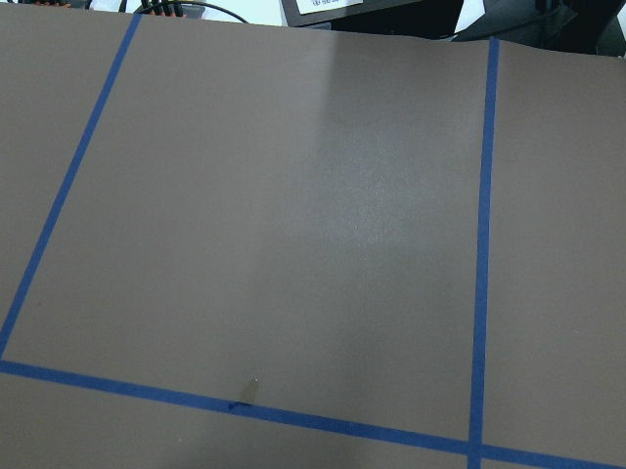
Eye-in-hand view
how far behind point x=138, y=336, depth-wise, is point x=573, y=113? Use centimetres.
6.0 cm

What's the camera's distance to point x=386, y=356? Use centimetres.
36.5 cm

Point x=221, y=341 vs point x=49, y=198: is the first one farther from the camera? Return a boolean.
false

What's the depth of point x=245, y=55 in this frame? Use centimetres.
48.4 cm

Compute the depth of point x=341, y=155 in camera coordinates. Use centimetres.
43.4 cm

